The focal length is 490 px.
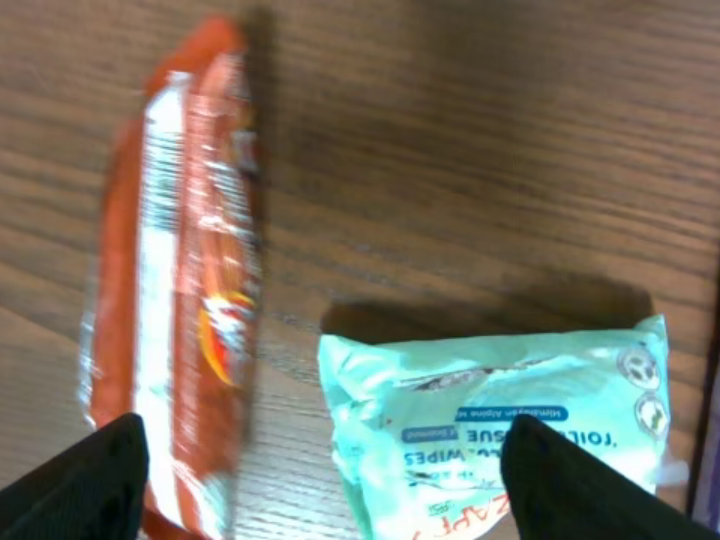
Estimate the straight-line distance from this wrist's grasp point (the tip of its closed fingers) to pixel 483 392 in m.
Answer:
0.074

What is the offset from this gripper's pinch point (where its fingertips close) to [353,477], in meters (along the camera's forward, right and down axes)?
(0.060, 0.006, 0.032)

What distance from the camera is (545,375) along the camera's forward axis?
0.154 metres

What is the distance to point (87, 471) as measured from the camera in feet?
0.235

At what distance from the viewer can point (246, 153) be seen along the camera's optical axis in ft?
0.585

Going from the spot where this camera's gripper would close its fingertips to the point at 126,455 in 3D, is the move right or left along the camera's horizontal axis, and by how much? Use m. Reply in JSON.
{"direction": "left", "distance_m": 0.034}

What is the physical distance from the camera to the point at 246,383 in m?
0.180

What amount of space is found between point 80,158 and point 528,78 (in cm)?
17.0

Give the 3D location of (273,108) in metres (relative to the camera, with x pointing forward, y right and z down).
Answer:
(0.179, -0.032, -0.060)

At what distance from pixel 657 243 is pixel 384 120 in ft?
0.371

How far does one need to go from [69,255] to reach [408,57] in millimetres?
147

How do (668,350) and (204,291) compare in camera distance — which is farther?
(668,350)

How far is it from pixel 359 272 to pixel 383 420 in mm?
55

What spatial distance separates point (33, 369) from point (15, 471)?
40mm

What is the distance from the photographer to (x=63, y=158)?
17.3 cm

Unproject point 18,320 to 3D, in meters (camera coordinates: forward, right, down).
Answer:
(0.173, -0.129, 0.019)

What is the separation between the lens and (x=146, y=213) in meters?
0.164

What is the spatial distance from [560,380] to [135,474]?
0.122 meters

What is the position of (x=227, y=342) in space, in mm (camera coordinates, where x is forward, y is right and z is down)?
(169, -47, 26)

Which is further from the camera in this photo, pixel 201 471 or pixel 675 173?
pixel 675 173

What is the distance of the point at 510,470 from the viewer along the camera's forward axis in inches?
3.71

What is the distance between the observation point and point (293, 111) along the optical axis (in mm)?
180

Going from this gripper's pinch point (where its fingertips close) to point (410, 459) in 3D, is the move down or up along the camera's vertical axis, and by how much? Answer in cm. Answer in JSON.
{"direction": "down", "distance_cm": 2.3}

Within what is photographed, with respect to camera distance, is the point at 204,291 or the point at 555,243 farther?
the point at 555,243

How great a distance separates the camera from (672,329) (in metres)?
0.193
